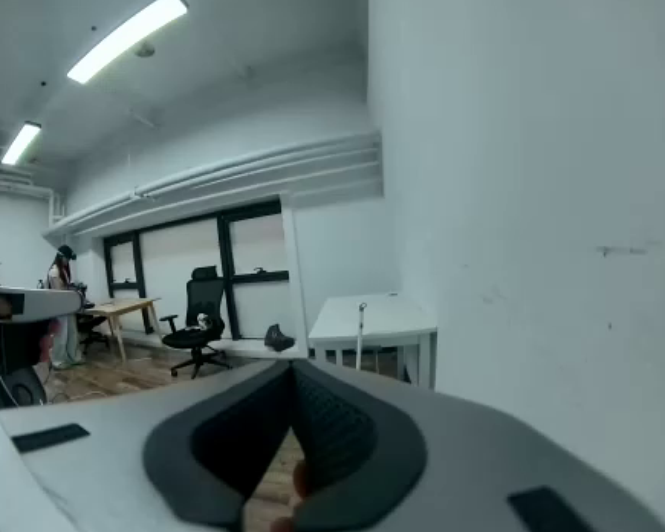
Does the point at [118, 275] appear deeper in the image than the point at [103, 135]? (Y/N) -> Y
Between the point at [112, 265] and the point at [295, 263], what's closest to the camera? -> the point at [295, 263]
Going by depth from the camera, is the point at [162, 245] the nearer one relative to the point at [190, 207]? (Y/N) -> N
What's the range from the camera to the point at [431, 86]? -> 0.68 m
